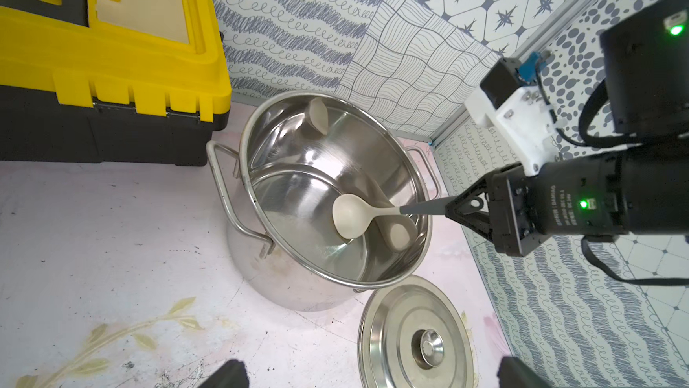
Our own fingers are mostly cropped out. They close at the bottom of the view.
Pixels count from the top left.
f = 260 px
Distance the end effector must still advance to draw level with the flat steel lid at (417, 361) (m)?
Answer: 0.244
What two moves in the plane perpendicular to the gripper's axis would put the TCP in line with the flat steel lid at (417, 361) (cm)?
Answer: 7.8 right and 31.8 down
